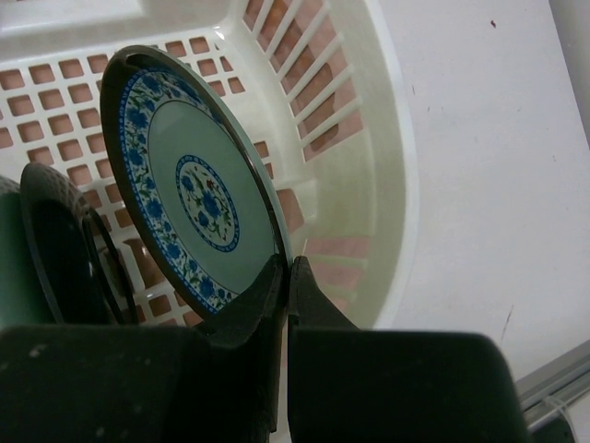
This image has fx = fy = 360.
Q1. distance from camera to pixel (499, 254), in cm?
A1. 44.2

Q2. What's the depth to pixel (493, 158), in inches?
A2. 17.8

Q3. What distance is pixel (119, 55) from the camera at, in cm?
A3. 15.9

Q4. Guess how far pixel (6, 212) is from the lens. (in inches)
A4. 6.7

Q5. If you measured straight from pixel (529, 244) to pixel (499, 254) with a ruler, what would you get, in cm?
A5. 5.3

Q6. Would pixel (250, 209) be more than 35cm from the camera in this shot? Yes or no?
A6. no

